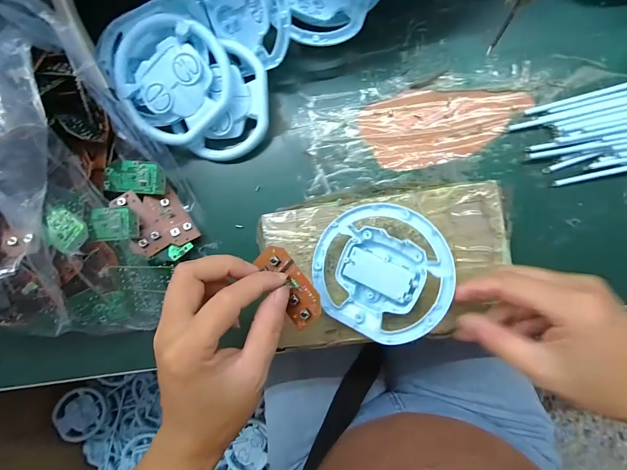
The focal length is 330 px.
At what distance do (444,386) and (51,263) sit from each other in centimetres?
42.3

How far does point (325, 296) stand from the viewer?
266mm

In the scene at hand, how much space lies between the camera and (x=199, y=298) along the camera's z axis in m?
0.204

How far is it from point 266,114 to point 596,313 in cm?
27.9

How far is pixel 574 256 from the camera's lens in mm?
284

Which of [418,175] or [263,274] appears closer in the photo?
[263,274]

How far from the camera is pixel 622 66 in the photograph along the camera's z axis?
287 mm

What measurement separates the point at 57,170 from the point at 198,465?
0.262 m

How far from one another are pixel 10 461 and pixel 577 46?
0.994 metres

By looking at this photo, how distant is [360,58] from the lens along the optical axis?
12.33 inches

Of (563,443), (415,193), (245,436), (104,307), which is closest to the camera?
(415,193)

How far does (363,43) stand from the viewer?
12.37 inches

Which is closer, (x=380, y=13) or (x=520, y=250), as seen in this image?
(x=520, y=250)

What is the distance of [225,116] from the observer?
303mm

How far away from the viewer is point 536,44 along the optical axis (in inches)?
11.77

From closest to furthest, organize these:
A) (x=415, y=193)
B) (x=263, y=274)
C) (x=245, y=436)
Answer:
(x=263, y=274)
(x=415, y=193)
(x=245, y=436)

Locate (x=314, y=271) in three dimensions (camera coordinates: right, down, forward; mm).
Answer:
(1, 30, 268)

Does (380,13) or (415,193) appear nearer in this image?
(415,193)

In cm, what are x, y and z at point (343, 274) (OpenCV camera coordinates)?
(2.4, 3.2, 26.6)

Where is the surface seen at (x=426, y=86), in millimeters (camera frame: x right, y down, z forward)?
(106, -139, 306)

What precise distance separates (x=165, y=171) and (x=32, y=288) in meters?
0.147

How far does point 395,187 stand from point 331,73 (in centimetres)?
13.0

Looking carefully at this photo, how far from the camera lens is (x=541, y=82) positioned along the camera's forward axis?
0.969 feet
